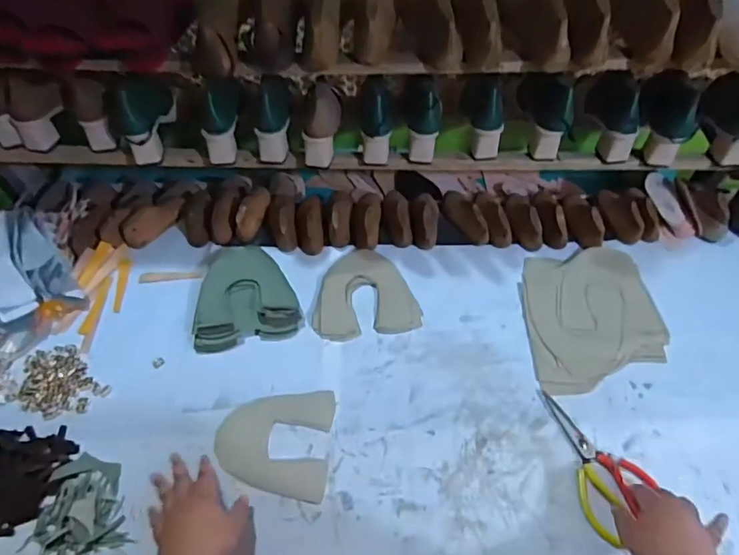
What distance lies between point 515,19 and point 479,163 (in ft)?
0.772

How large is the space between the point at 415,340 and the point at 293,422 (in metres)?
0.231

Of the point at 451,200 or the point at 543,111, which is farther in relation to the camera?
the point at 451,200

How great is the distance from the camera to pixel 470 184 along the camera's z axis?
121.9cm

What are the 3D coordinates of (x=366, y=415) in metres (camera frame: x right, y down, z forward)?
(-0.004, 0.205, 0.711)

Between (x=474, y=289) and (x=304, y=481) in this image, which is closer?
(x=304, y=481)

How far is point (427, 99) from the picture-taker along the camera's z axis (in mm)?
809

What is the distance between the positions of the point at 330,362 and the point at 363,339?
0.216 ft

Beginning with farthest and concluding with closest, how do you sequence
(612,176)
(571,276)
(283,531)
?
(612,176) → (571,276) → (283,531)

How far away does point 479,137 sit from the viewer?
87.0cm

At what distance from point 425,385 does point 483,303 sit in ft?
0.603

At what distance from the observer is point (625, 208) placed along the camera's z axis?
2.947ft

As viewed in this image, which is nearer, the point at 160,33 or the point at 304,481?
the point at 304,481

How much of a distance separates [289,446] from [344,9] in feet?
2.291

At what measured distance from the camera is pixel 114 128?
885 millimetres

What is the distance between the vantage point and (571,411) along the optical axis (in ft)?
2.311

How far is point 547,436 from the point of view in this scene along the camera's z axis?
2.225 ft

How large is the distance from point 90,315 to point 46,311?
65mm

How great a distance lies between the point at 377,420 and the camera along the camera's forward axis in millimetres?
706

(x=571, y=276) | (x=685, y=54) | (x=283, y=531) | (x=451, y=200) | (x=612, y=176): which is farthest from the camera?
(x=612, y=176)

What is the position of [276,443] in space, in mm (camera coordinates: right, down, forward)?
(-133, 238, 685)

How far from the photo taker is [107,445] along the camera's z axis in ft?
2.253

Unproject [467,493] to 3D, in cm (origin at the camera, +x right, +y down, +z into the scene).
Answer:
(13.1, 28.8, 63.8)
